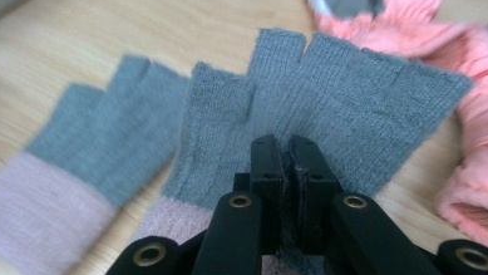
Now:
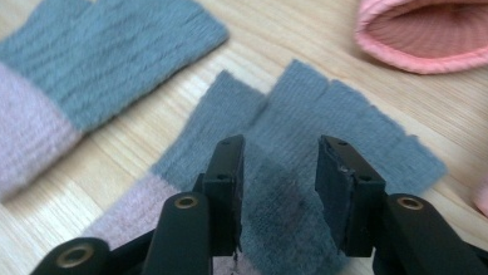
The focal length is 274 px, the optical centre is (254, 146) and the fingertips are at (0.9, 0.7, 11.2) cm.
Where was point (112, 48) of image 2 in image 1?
[130, 131]
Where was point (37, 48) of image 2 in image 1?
[66, 141]
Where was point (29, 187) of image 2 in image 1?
[80, 263]
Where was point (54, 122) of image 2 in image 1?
[96, 204]
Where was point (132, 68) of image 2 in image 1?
[150, 146]
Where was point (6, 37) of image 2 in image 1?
[37, 134]
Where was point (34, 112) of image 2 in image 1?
[78, 198]
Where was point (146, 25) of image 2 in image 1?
[153, 106]
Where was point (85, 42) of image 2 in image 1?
[107, 129]
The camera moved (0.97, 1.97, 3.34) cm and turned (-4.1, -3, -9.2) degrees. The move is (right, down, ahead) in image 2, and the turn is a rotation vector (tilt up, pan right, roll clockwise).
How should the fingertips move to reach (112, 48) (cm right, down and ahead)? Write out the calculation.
Match in image 1: (130, 131)
Lens distortion: small
Without the rotation = (130, 131) rotated by (4.1, 3, 9.2) degrees = (151, 94)
Parallax in y = 94 - 48 = 46 px
Pixels from centre = 94 - 146 = -52 px
Depth = (focal length * move down - pixels from centre * move ahead) / parallax = (274 * 1.97 - (-52) * 3.34) / 46 = (539.78 - (-173.68)) / 46 = 713.46 / 46 = 15.5 cm
Right of the camera = (x - centre x) * depth / focal length = (112 - 254) * 15.5 / 274 = -8.0 cm
Down from the camera = (y - centre y) * depth / focal length = (48 - 146) * 15.5 / 274 = -5.5 cm
Offset = (right, down, depth) - fingertips = (-8.0, -5.5, 15.5) - (0.9, 0.7, 11.2) = (-8.9, -6.2, 4.3) cm
Would closing now pinch that exact spot? no
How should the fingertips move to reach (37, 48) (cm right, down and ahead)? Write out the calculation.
Match in image 1: (66, 141)
Lens distortion: small
Without the rotation = (66, 141) rotated by (4.1, 3, 9.2) degrees = (90, 94)
Parallax in x = 90 - 37 = 53 px
Pixels from centre = 90 - 254 = -164 px
Depth = (focal length * move right - pixels from centre * move ahead) / parallax = (274 * 0.97 - (-164) * 3.34) / 53 = (265.78 - (-547.76)) / 53 = 813.54 / 53 = 15.3 cm
Right of the camera ~ -12.3 cm
Down from the camera ~ -5.6 cm
Offset = (right, down, depth) - fingertips = (-12.3, -5.6, 15.3) - (0.9, 0.7, 11.2) = (-13.2, -6.3, 4.1) cm
Would closing now pinch that exact spot? no
